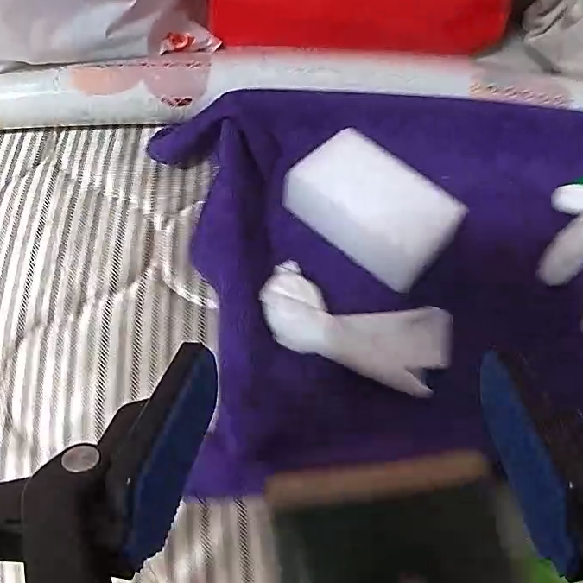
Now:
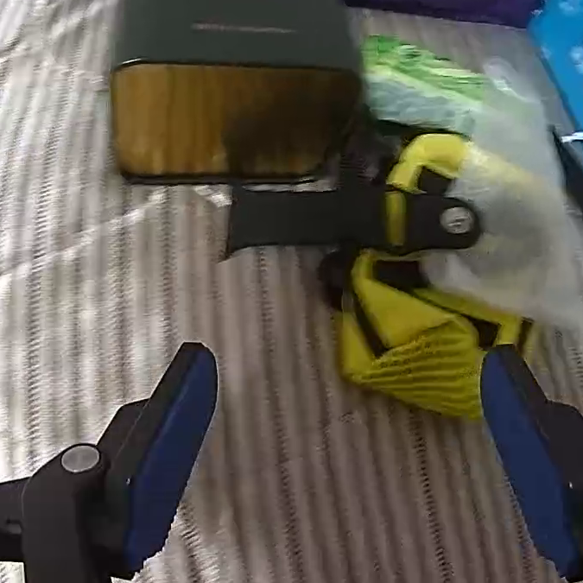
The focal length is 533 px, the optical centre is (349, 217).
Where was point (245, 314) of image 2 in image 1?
out of view
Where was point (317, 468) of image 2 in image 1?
out of view
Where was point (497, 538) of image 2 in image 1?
out of view
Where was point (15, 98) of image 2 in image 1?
out of view
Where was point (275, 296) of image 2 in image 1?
out of view
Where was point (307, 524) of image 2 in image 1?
out of view
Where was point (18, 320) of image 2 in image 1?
out of view
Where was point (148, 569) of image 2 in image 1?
out of view
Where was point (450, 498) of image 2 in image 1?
out of view
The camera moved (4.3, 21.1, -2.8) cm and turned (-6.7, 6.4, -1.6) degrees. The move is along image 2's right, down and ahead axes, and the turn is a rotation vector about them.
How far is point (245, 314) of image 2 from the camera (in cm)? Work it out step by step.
In image 1: out of view, so can't triangulate
Depth by eye ≈ 17.6 cm
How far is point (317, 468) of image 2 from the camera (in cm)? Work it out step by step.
In image 1: out of view, so can't triangulate
Depth by eye ≈ 15.7 cm
